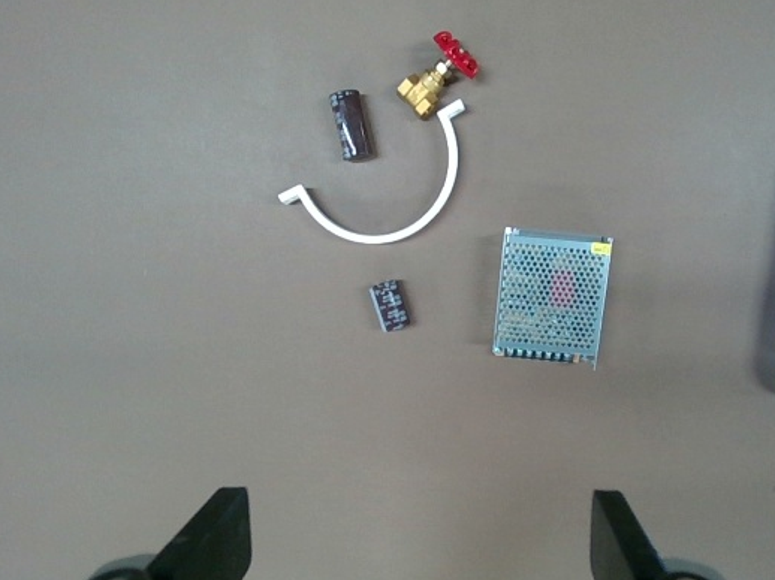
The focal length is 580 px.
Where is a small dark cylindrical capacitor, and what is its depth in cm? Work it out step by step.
Position in the image: (347, 102)
Edge pixels: (343, 90), (360, 159)
Span in the image = √((360 - 343)² + (159 - 90)²) = 71 px
True span ≈ 6.5 cm
Depth = focal length × true span / span in the image = 580 × 6.5 / 71 = 53.1 cm
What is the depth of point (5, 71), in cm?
56.6
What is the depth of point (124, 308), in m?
0.603
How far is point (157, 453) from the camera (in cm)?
62.9
